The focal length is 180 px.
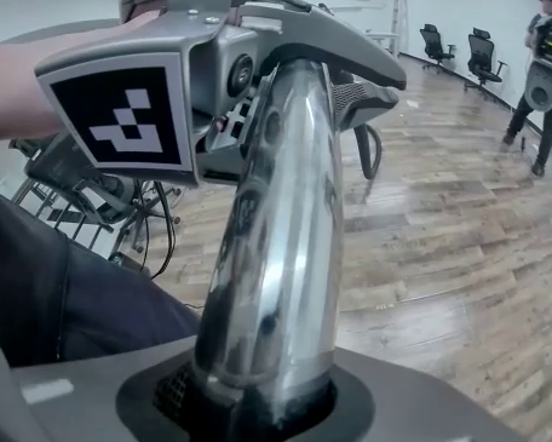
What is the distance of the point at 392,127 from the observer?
154.3 cm

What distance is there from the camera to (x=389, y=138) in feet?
4.723

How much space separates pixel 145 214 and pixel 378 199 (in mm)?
1705

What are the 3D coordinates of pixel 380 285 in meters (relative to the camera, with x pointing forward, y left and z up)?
(0.769, -0.488, -0.279)

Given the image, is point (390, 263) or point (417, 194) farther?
point (417, 194)

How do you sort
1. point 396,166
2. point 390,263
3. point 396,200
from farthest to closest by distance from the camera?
point 396,166 → point 396,200 → point 390,263

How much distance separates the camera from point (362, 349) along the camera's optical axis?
0.617m

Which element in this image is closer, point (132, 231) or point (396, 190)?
point (396, 190)

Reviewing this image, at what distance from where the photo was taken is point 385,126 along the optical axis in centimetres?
156.9

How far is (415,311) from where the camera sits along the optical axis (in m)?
0.662

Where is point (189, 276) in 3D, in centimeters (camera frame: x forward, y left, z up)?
(97.0, 50.8, -32.3)

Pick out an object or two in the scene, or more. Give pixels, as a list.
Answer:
- tube (274, 246)

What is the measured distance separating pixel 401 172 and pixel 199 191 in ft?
5.025

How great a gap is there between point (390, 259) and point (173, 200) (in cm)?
163.4

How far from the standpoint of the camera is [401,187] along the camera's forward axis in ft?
3.610

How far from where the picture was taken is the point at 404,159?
4.124 feet

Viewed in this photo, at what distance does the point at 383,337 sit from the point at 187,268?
108.8cm

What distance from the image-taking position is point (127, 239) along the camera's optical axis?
1289 mm
